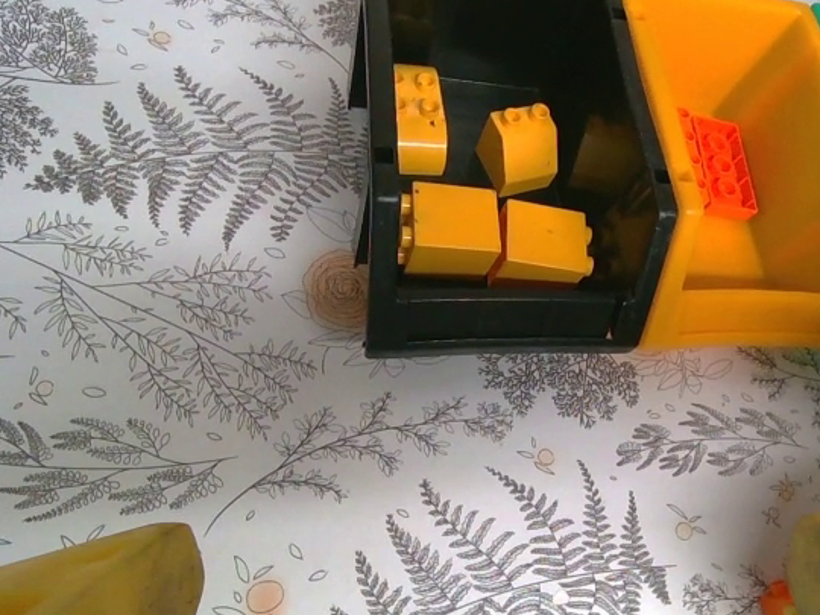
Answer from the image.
If you stood facing the lens, would the yellow brick at (451, 230) be on your right compared to the red-orange lego at (714, 143)? yes
Rotate the picture 90 degrees clockwise. Does the yellow-orange lego at (518, 140) end up below or above the red-orange lego at (714, 143)? above
